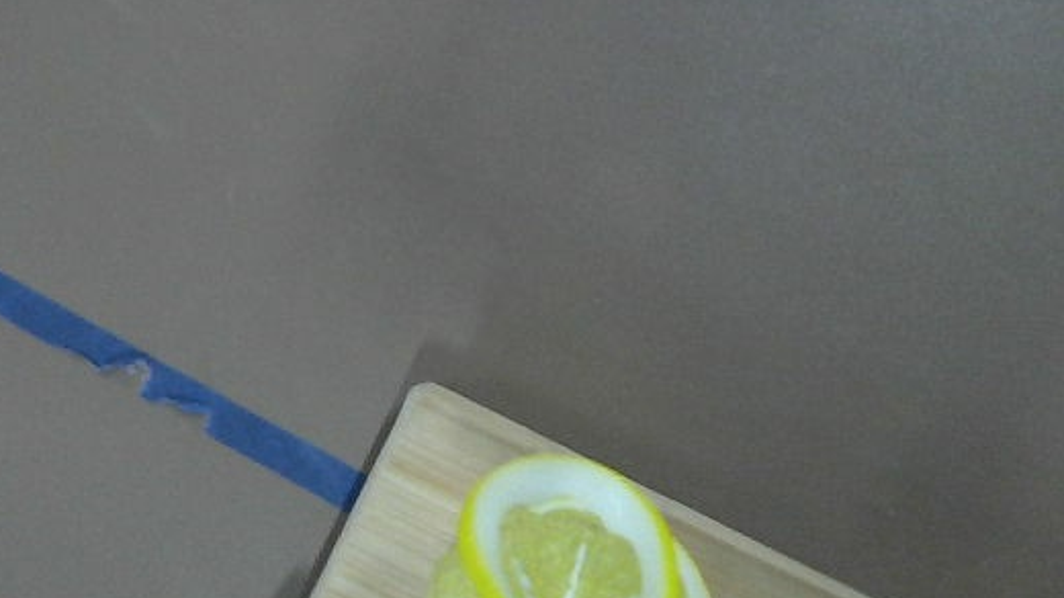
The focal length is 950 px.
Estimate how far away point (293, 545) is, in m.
0.234
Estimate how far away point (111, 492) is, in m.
0.238
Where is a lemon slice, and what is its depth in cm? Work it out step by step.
Position in the image: (565, 568)
Opposite edges: (438, 565), (692, 565)
Span in pixels = 692 - 438 = 254 px
Actual span ~ 4.7 cm
Depth = focal length * actual span / span in pixels = 950 * 4.7 / 254 = 17.6 cm
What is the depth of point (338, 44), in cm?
25.5
